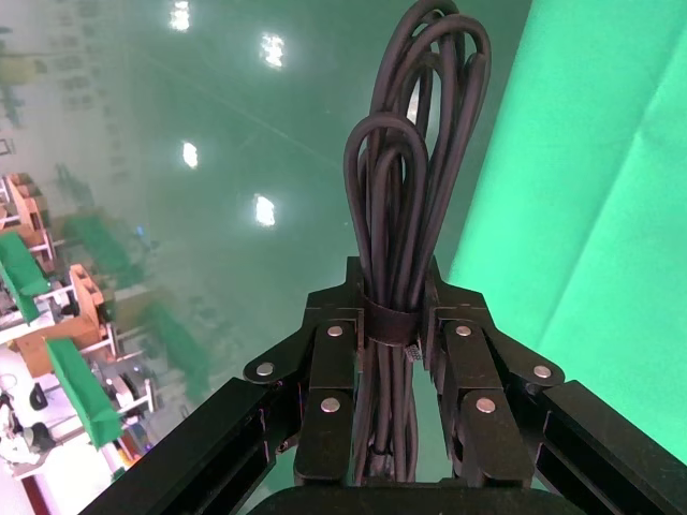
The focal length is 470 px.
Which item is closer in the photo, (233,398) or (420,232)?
(233,398)

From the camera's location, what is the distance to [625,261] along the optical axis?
376mm

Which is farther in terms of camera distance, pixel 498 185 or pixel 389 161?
pixel 498 185

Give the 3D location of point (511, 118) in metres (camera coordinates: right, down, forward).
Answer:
(0.148, -0.122, 0.404)

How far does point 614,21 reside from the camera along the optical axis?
1.072 feet

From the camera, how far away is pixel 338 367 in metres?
0.107

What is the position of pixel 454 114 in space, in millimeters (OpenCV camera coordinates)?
(31, -39, 128)

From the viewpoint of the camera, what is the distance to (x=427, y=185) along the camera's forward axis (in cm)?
13.2

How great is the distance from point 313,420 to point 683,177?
0.359m

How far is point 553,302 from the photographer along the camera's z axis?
0.433 meters

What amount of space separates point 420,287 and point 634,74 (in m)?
0.300

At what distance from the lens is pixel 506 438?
8.5cm

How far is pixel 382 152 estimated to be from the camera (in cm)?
13.0

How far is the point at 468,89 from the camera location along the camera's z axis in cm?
12.5

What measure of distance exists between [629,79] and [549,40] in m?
0.069

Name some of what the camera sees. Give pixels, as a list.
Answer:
- data cable (409, 161)

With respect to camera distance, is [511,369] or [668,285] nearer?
[511,369]

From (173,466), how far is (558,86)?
0.390 m
